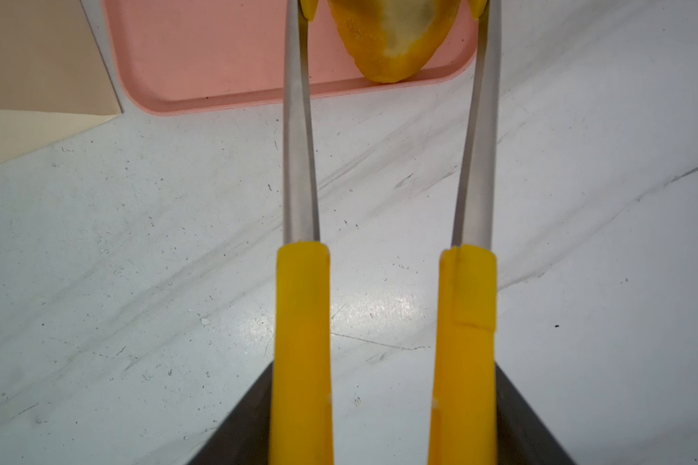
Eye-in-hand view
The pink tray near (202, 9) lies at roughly 23.3 centimetres from the camera.
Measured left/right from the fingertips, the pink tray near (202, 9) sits 13.5 centimetres to the left.
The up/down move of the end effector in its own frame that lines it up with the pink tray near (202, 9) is 9.8 centimetres up.
